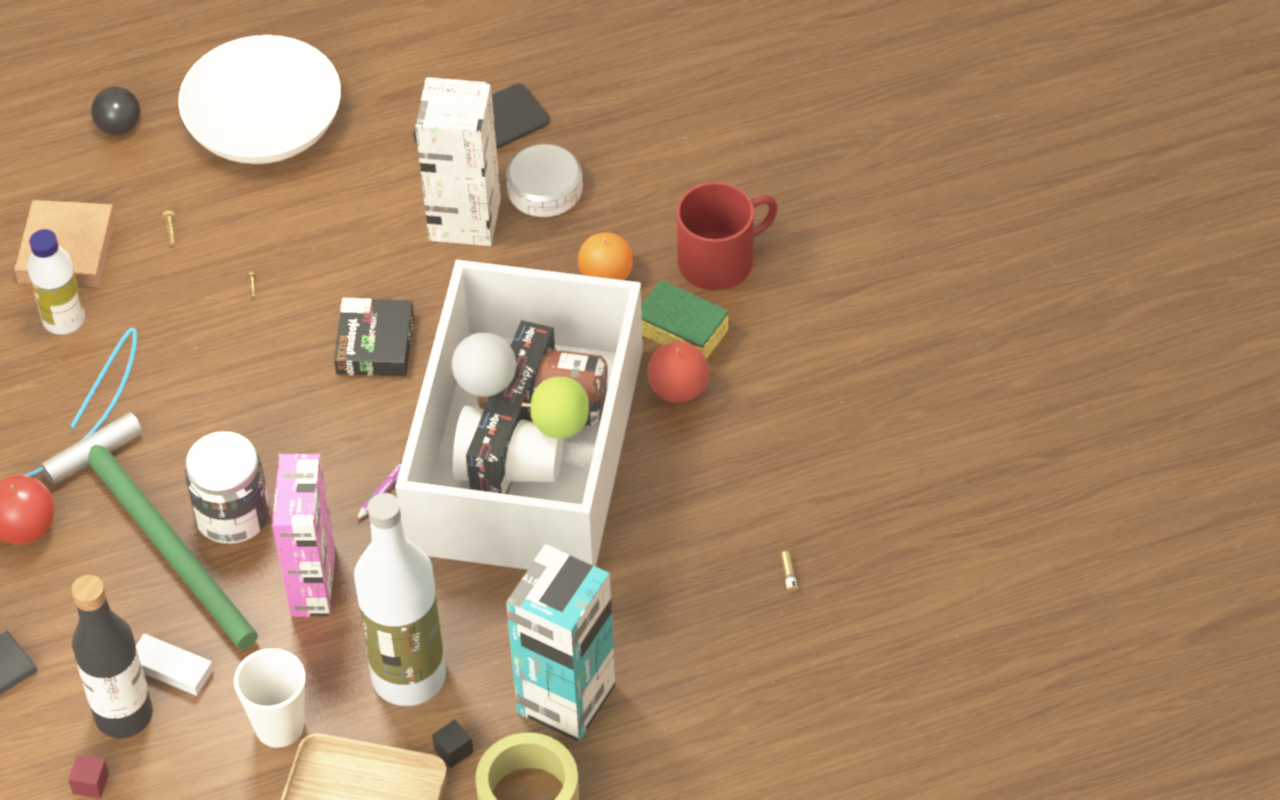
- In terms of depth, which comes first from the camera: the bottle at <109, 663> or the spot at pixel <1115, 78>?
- The bottle at <109, 663> is nearer the lens.
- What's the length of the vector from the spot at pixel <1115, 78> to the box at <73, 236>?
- About 1.21 metres apart.
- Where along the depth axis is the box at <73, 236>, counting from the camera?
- It's roughly 3.64 metres from the lens.
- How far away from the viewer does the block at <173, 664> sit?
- Its depth is about 3.32 metres.
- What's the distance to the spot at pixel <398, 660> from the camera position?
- Somewhere near 3.23 metres.
